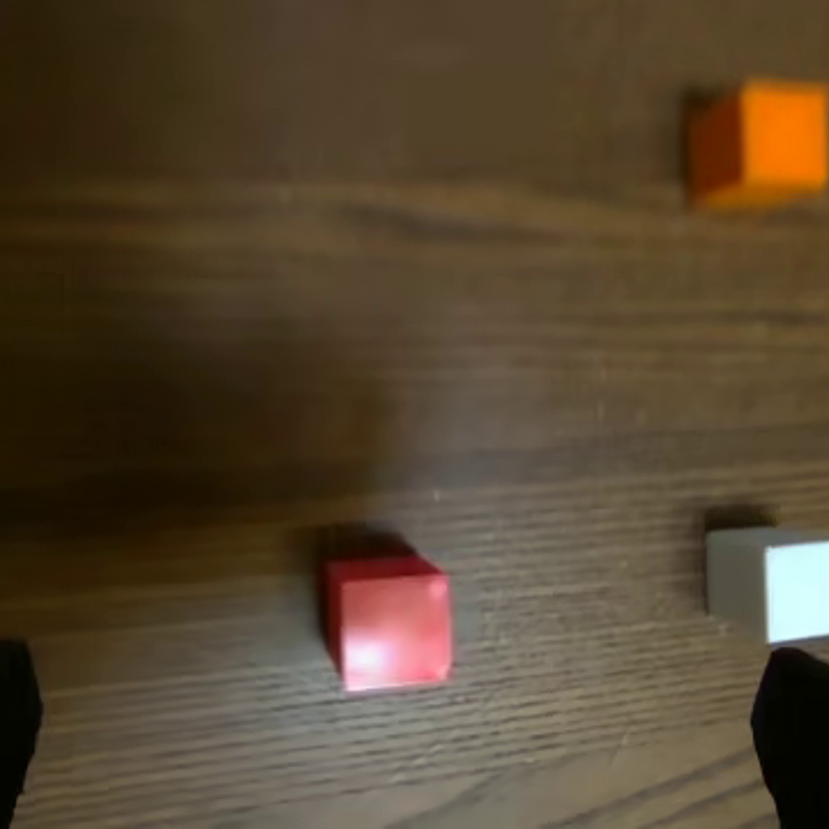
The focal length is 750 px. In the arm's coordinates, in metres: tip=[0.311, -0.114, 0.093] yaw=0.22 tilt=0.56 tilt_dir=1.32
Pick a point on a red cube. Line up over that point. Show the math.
Red cube: pixel (390, 634)
Spot straight below the gripper: (304, 562)
Gap right in the picture ≈ 0.017 m
Gap up in the picture ≈ -0.012 m
Picture right, in the arm's axes = (cos(yaw), sin(yaw)) = (cos(0.22), sin(0.22)) = (0.976, 0.218)
Picture up, in the arm's axes = (-sin(yaw), cos(yaw)) = (-0.218, 0.976)
Move = gap right * picture right + gap up * picture up = 0.017 * (0.976, 0.218) + (-0.012) * (-0.218, 0.976) = (0.019, -0.008) m
Target = tip + move = (0.311, -0.114) + (0.019, -0.008) = (0.330, -0.122) m
Length of the move = sqrt(0.019^2 + (-0.008)^2) = 0.021 m
Lined up to begin with (within 0.02 m)? 0.021 >= 0.02, so no
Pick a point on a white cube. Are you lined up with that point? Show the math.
White cube: pixel (774, 567)
Spot straight below the gripper: (304, 562)
Gap right in the picture ≈ 0.121 m
Gap up in the picture ≈ 0.001 m
Picture right, in the arm's axes = (cos(yaw), sin(yaw)) = (cos(0.22), sin(0.22)) = (0.976, 0.218)
Picture up, in the arm's axes = (-sin(yaw), cos(yaw)) = (-0.218, 0.976)
Move = gap right * picture right + gap up * picture up = 0.121 * (0.976, 0.218) + 0.001 * (-0.218, 0.976) = (0.118, 0.027) m
Target = tip + move = (0.311, -0.114) + (0.118, 0.027) = (0.429, -0.087) m
Length of the move = sqrt(0.118^2 + 0.027^2) = 0.121 m
Lined up (within 0.02 m)? 0.121 >= 0.02, so no
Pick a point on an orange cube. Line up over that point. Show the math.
Orange cube: pixel (758, 130)
Spot straight below the gripper: (304, 562)
Gap right in the picture ≈ 0.116 m
Gap up in the picture ≈ 0.117 m
Picture right, in the arm's axes = (cos(yaw), sin(yaw)) = (cos(0.22), sin(0.22)) = (0.976, 0.218)
Picture up, in the arm's axes = (-sin(yaw), cos(yaw)) = (-0.218, 0.976)
Move = gap right * picture right + gap up * picture up = 0.116 * (0.976, 0.218) + 0.117 * (-0.218, 0.976) = (0.088, 0.139) m
Target = tip + move = (0.311, -0.114) + (0.088, 0.139) = (0.399, 0.025) m
Length of the move = sqrt(0.088^2 + 0.139^2) = 0.165 m
Lined up to begin with (within 0.02 m)? 0.165 >= 0.02, so no
